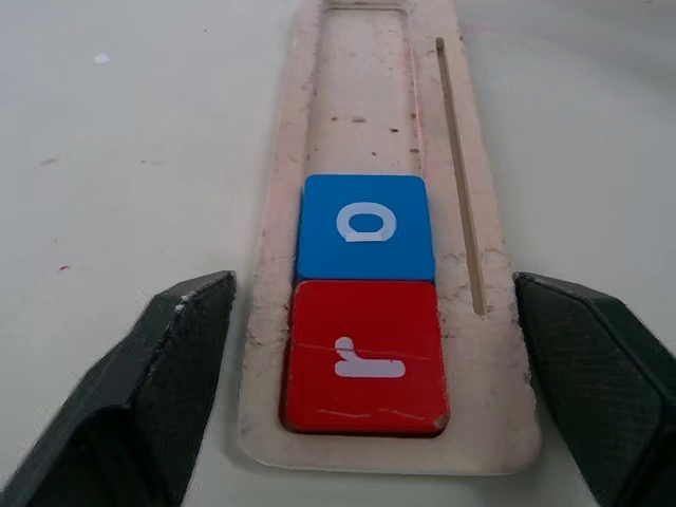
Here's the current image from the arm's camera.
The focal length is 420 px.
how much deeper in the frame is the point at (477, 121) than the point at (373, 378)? Around 1.7in deeper.
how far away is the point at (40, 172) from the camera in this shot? 4.5in.
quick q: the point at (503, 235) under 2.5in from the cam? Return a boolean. False
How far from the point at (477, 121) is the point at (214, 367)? Looks like 3.8in.
